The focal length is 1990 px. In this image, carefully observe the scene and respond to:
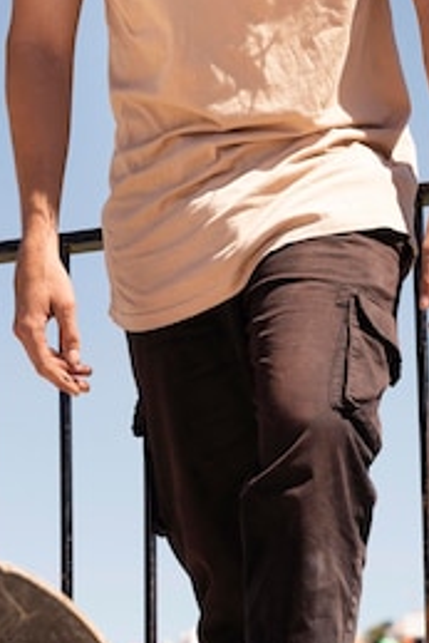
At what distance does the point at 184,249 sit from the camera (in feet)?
9.20

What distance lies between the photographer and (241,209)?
275 centimetres

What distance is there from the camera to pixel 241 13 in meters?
2.83

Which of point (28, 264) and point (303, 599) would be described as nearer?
point (303, 599)

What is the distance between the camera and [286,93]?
2796 millimetres

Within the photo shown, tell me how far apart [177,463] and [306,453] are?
343 mm

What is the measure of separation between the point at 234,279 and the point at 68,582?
115 centimetres

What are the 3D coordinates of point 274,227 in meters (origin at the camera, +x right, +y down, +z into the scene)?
(0.08, -0.13, 2.71)

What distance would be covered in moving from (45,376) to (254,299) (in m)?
0.43

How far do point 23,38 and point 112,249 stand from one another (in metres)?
0.44

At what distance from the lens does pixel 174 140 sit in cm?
287

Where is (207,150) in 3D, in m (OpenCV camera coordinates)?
(-0.01, -0.24, 2.80)

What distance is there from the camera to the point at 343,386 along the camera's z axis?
8.46 feet

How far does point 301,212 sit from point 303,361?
0.77 ft

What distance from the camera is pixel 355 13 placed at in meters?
2.89

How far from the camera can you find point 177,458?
2.83 m

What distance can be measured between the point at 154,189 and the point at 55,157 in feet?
0.95

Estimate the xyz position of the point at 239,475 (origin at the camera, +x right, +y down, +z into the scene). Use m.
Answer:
(0.03, 0.22, 2.81)

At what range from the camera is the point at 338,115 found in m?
2.81
